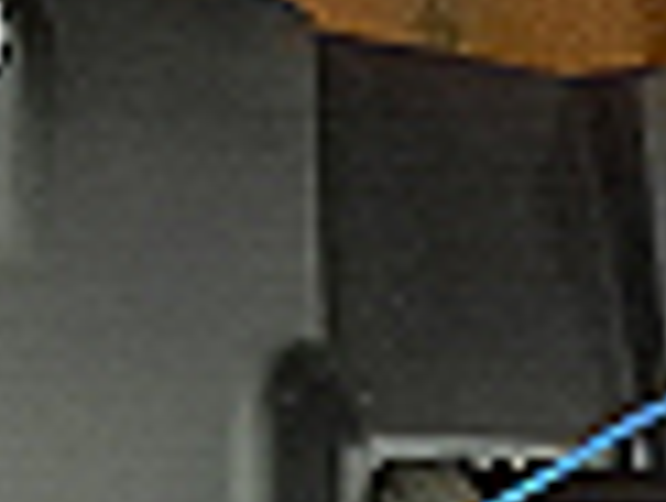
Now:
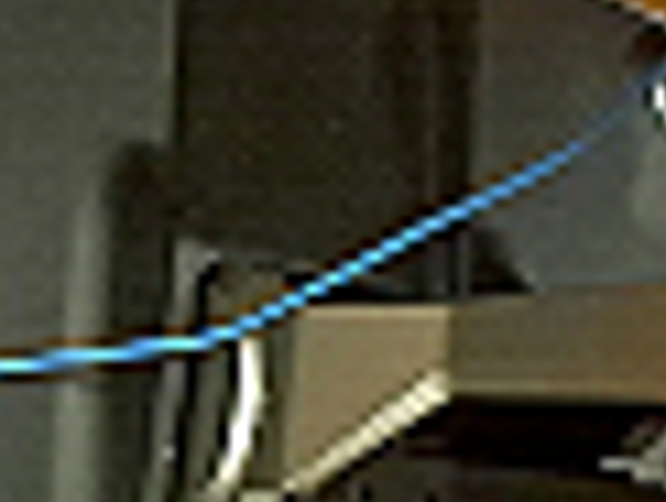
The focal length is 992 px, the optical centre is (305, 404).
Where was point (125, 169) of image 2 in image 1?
[279, 372]
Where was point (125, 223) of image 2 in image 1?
[286, 432]
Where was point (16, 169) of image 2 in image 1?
[168, 391]
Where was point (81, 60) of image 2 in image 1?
[225, 267]
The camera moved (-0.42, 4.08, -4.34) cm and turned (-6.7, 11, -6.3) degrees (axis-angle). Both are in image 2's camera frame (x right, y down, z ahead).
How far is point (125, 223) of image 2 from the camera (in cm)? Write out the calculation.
Match in image 1: (286, 432)
Lens distortion: small
Corrected for the turn = (286, 432) rotated by (6.7, -11, 6.3) degrees = (96, 302)
Parallax in y = 302 − 223 = 79 px
Pixels from centre = 302 − 404 = -102 px
Depth = (focal length × move down − pixels from centre × move ahead) / parallax = (992 × 4.08 − (-102) × (-4.34)) / 79 = (4047.36 − 442.68) / 79 = 3604.68 / 79 = 45.6 cm
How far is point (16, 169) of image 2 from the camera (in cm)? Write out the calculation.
Match in image 1: (168, 391)
Lens distortion: small
Corrected for the turn = (168, 391) rotated by (6.7, -11, 6.3) degrees = (-27, 244)
Parallax in y = 244 − 169 = 75 px
Pixels from centre = 244 − 404 = -160 px
Depth = (focal length × move down − pixels from centre × move ahead) / parallax = (992 × 4.08 − (-160) × (-4.34)) / 75 = (4047.36 − 694.4) / 75 = 3352.96 / 75 = 44.7 cm
